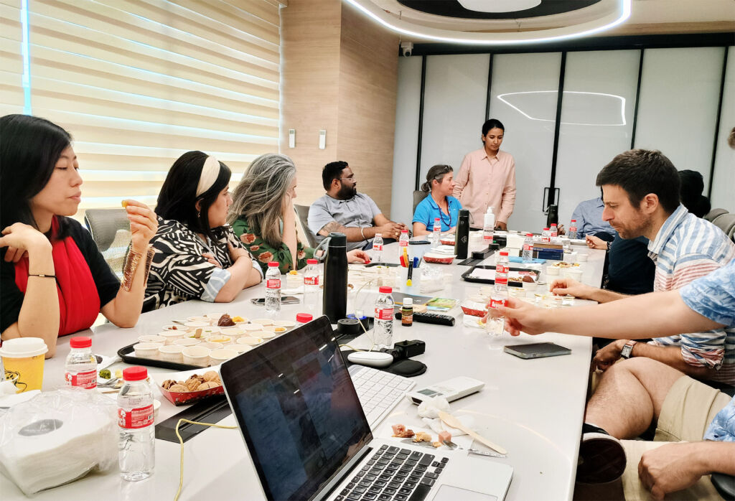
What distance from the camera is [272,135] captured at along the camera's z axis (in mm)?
5355

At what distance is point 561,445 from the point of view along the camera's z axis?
104 centimetres

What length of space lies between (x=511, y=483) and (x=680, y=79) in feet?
20.4

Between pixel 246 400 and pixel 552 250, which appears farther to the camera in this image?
pixel 552 250

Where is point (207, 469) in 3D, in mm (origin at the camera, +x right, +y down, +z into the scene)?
(-275, 374, 924)

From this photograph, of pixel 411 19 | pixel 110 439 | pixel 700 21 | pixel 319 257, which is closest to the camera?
pixel 110 439

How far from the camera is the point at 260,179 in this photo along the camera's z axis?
9.27 feet

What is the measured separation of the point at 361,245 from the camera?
13.9 ft

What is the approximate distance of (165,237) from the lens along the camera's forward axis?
6.74ft

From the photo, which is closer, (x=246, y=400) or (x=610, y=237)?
(x=246, y=400)

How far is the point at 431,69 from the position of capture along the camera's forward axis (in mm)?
6695

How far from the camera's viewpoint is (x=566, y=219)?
252 inches

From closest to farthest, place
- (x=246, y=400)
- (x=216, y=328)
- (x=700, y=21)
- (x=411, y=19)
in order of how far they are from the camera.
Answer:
1. (x=246, y=400)
2. (x=216, y=328)
3. (x=411, y=19)
4. (x=700, y=21)

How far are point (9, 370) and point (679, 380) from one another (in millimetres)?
1874

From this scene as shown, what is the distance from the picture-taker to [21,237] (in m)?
1.41

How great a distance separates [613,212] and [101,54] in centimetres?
322

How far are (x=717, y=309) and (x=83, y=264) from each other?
5.99 feet

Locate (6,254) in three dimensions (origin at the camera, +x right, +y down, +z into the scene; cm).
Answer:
(-97, 1, 144)

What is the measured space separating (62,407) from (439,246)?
288cm

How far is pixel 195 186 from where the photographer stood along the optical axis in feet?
7.06

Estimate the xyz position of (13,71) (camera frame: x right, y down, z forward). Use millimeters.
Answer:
(-1965, -994, 2992)

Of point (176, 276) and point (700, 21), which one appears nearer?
point (176, 276)

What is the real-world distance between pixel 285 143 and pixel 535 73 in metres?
3.09
